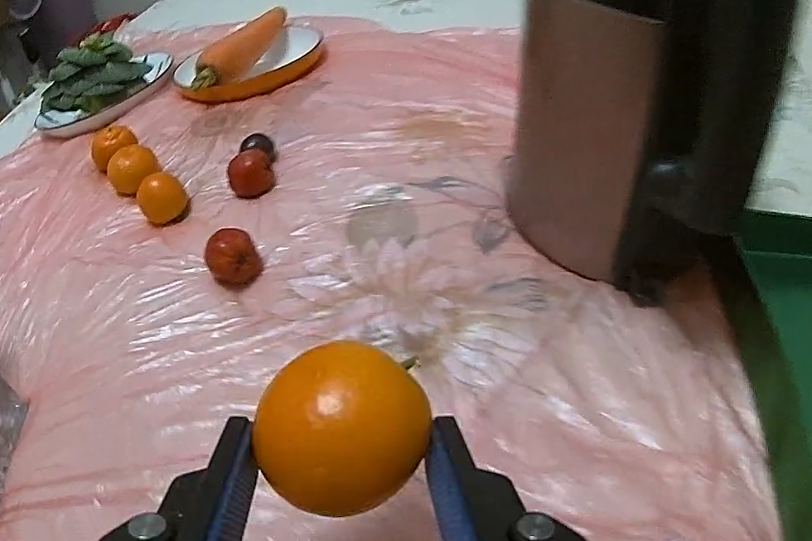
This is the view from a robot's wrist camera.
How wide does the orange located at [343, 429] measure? 3.9 cm
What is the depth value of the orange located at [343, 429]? Depth: 9.9 cm.
